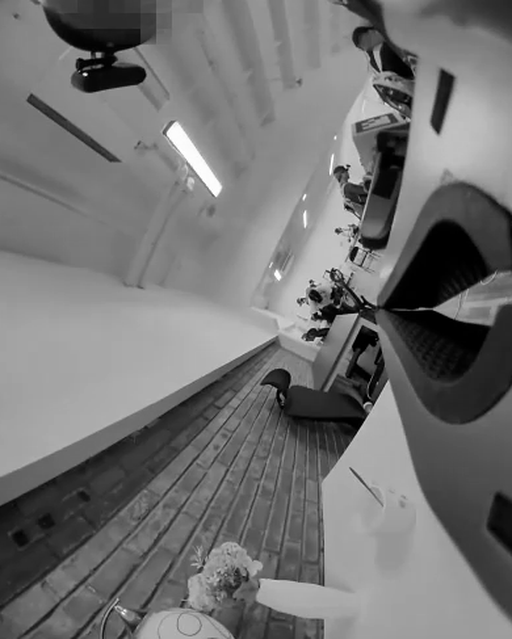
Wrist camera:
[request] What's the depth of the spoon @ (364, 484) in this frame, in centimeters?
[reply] ~43.9cm.
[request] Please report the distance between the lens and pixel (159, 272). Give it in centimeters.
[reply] ~265.8cm.
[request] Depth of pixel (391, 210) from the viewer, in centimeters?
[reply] ~13.5cm.
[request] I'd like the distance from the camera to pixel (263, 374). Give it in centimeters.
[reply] ~170.0cm.
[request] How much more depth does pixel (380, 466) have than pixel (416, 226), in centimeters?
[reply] ~37.1cm.
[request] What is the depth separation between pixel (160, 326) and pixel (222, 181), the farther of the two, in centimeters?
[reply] ~181.5cm.
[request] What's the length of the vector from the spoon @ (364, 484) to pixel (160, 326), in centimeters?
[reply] ~137.4cm.
